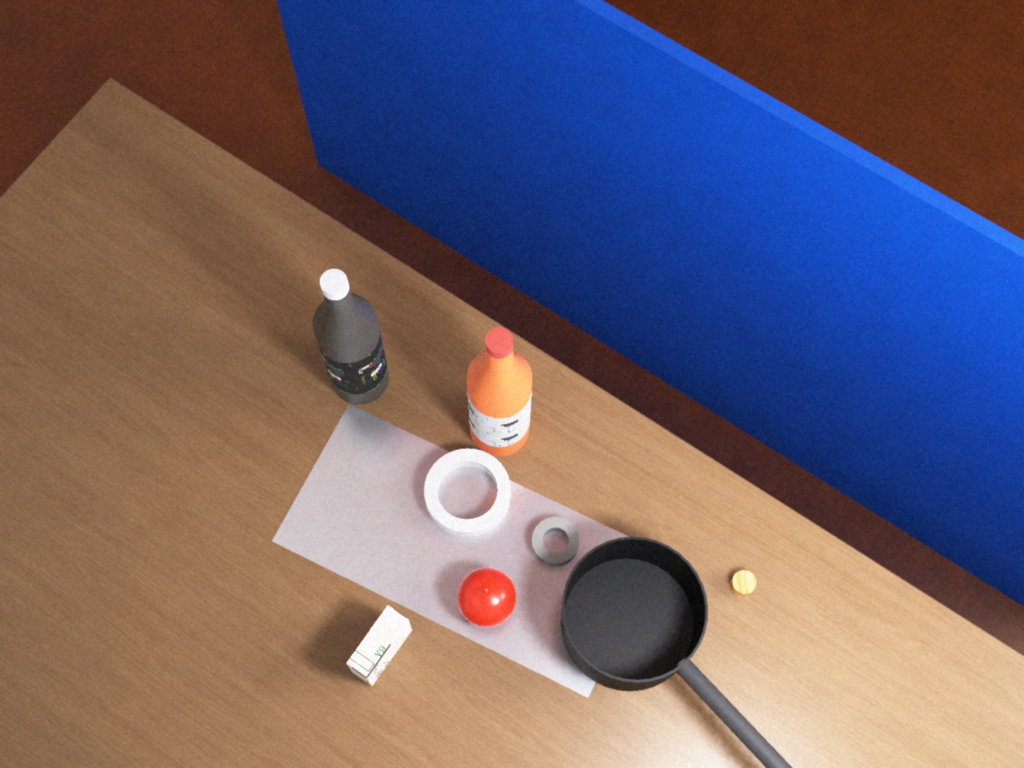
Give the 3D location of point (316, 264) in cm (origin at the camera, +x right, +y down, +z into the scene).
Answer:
(-26.3, -16.1, 184.1)

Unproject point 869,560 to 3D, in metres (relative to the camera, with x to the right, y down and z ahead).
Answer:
(0.445, 0.220, 1.707)

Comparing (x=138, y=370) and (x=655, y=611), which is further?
(x=138, y=370)

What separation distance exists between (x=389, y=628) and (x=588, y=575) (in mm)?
260

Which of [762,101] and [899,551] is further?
[899,551]

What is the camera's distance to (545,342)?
2.63 metres

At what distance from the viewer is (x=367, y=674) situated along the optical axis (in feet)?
5.19

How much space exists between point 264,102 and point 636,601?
5.103 ft

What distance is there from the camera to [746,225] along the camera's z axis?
1936 mm

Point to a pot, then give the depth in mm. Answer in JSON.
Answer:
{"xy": [645, 627], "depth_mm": 1671}

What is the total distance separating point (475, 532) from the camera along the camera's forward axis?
169.7cm

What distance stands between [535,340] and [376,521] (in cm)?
97.3

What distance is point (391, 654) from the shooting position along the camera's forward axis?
1.64 meters

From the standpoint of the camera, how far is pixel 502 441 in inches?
66.63

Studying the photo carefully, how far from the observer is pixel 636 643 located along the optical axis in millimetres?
1665

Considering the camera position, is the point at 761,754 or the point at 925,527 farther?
the point at 925,527

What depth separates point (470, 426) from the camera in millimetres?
1726

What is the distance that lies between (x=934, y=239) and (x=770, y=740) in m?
0.64
